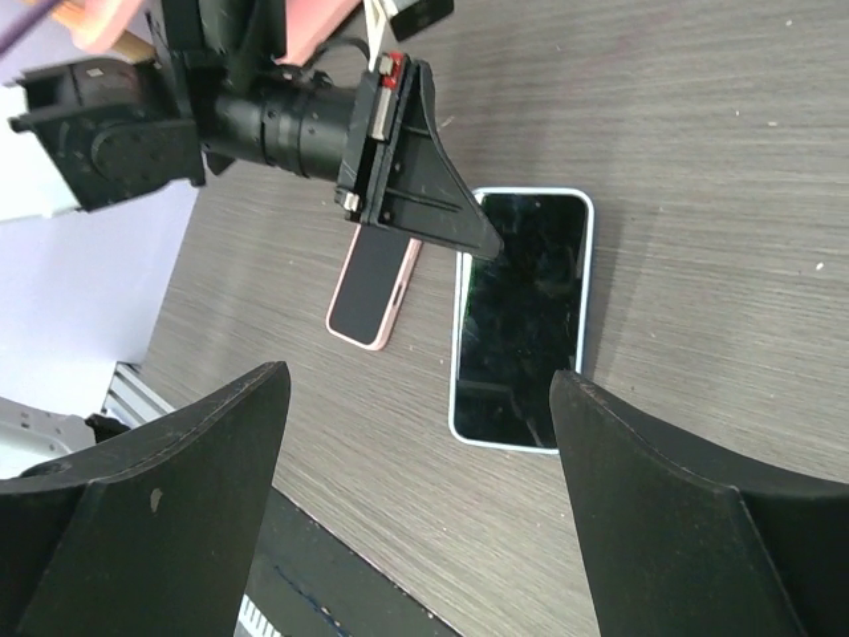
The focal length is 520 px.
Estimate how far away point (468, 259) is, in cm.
36.7
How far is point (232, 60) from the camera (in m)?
0.28
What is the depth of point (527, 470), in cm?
34.9
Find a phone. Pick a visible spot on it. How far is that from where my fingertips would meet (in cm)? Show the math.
Where the fingertips would meet: pixel (416, 381), depth ≈ 14.9 cm
Phone: pixel (520, 304), depth ≈ 35.1 cm
Forward = object depth - fingertip depth = 35.1 - 14.9 = 20.2 cm
Right of the fingertips ≈ 6.6 cm
Down from the fingertips ≈ -2.7 cm
Total distance = sqrt(forward^2 + right^2 + down^2) = sqrt(20.2^2 + 6.6^2 + (-2.7)^2) = 21.4 cm
